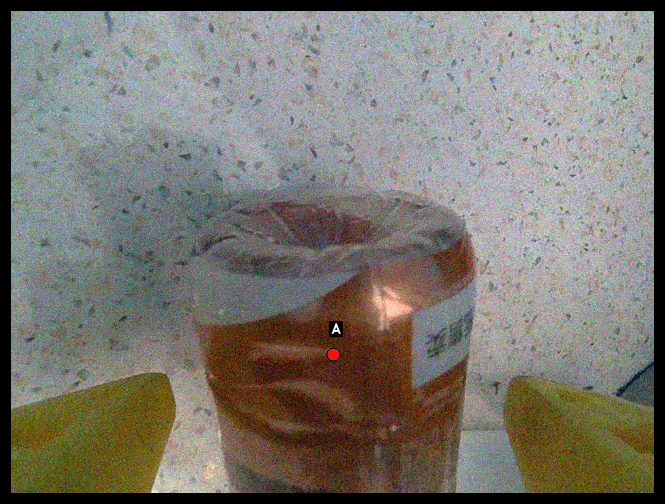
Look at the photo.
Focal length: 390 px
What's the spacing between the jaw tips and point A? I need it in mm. 32 mm.
